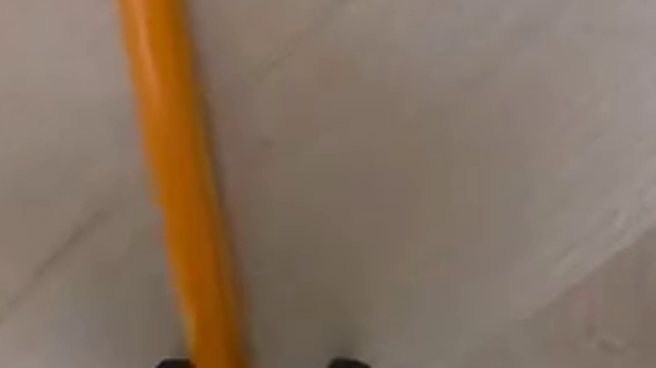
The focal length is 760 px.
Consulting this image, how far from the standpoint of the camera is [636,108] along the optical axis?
94 mm

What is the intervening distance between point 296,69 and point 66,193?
3.0 cm

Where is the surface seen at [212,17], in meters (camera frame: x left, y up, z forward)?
(0.013, 0.019, 0.086)

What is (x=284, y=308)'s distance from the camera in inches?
3.63

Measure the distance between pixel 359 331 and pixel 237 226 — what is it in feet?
0.065

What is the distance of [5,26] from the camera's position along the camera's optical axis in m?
0.083

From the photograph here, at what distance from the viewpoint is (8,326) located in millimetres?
88

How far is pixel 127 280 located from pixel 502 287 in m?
0.045

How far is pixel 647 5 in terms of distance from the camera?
92 millimetres

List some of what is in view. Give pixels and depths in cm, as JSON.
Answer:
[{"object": "orange-yellow pencil", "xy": [176, 184], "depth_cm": 8.7}]

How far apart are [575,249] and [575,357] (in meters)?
0.013

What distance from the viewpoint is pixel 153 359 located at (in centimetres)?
9.1

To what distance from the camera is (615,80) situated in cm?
9.3

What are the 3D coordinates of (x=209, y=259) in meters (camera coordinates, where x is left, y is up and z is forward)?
(0.014, -0.009, 0.089)

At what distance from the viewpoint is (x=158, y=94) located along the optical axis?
8.5 centimetres
